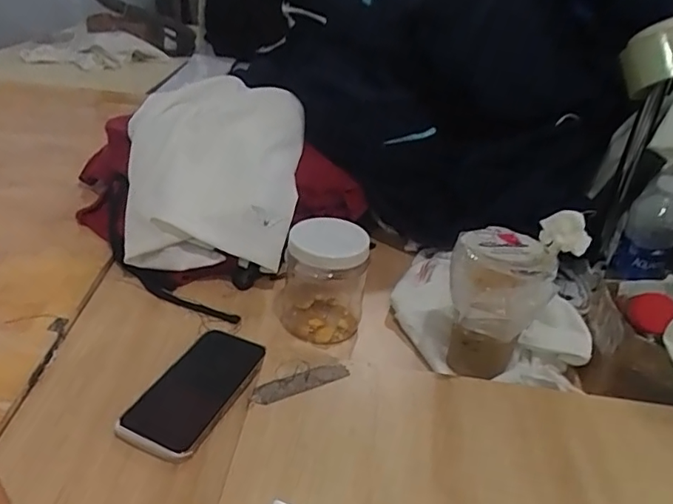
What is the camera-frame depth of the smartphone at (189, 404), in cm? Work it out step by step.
Edge pixels: (236, 336), (144, 451)
Physical size parallel to the image plane ≈ 15.0 cm
Size in the image = √((236 - 144)² + (451 - 336)²) = 147 px
Focal length ≈ 540 px
Depth = focal length × physical size / size in the image = 540 × 15.0 / 147 = 55.1 cm
